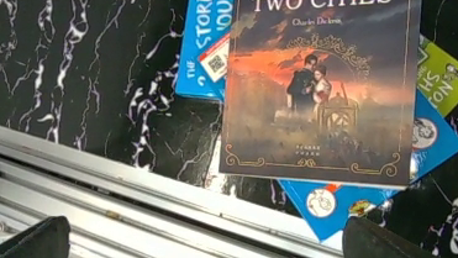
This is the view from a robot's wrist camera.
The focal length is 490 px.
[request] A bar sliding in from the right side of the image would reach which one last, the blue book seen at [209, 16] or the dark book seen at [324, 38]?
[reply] the blue book
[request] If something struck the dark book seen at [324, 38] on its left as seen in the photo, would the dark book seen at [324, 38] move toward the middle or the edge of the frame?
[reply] the edge
